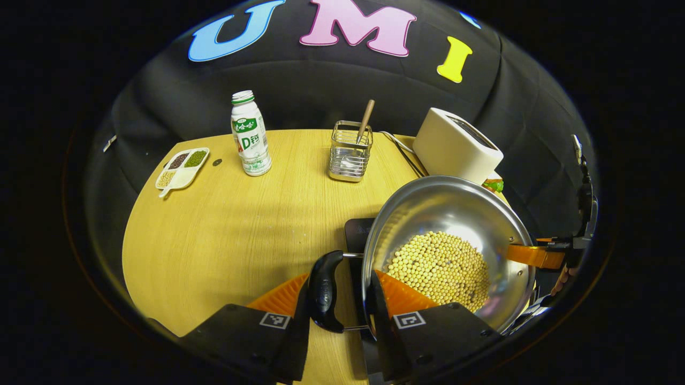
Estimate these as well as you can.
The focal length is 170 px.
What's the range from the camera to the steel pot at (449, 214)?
22.2 cm
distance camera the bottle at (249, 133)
25.2 cm
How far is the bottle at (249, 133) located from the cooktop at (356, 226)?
25.3 cm
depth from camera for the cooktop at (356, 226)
22.0 cm
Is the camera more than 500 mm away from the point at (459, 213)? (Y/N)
N
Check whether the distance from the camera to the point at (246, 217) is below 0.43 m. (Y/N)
Y
